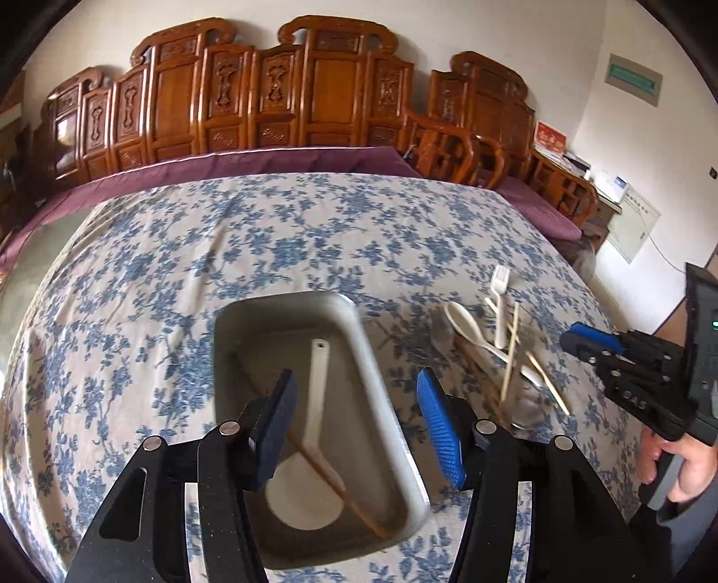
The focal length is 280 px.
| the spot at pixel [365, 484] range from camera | 189mm |
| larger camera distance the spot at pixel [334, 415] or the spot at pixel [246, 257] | The spot at pixel [246, 257] |
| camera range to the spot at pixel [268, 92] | 855mm |
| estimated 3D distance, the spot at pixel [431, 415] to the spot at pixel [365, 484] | 140mm |
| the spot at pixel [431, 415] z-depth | 97mm |
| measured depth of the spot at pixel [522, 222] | 583mm |
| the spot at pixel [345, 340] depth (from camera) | 275mm |
